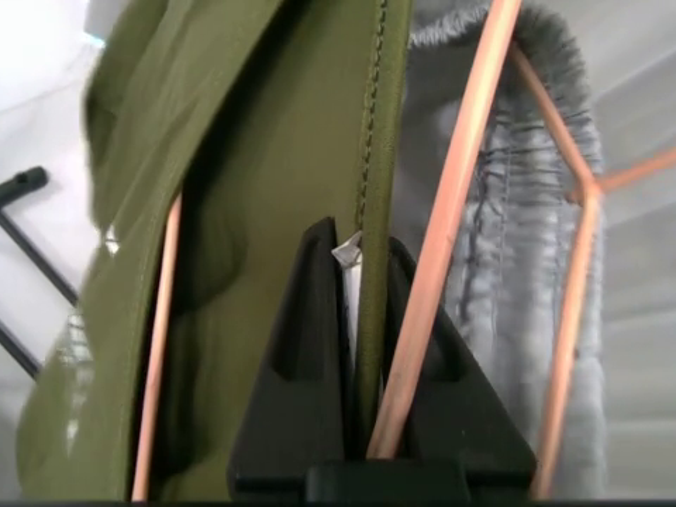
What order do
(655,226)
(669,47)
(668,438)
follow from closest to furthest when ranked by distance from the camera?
(669,47) → (655,226) → (668,438)

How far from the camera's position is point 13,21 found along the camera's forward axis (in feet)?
3.46

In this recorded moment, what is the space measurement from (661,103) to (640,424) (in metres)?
0.61

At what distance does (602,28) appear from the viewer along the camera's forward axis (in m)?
0.59

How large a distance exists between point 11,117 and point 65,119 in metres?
0.11

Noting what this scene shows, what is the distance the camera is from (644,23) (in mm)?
563

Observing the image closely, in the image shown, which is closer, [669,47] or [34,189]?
[669,47]

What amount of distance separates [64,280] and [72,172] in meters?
0.27

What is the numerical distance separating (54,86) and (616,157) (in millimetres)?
1197

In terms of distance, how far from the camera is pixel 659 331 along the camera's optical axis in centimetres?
77.3

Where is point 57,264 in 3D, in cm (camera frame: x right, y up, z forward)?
(-61.8, -2.3, 95.6)

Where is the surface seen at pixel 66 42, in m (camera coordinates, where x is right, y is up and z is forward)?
(-0.697, 0.542, 1.112)

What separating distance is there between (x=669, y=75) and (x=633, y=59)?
0.05m

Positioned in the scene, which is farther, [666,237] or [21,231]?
[21,231]

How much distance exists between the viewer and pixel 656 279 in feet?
2.40

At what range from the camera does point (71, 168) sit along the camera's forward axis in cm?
103.4

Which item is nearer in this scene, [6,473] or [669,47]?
[669,47]

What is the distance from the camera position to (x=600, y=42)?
60.3 cm

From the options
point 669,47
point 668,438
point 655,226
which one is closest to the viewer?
point 669,47

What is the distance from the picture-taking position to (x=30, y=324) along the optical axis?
2.929 ft

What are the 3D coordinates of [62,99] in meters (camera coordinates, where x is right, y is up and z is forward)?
(-0.680, 0.381, 1.070)

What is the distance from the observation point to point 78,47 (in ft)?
3.69
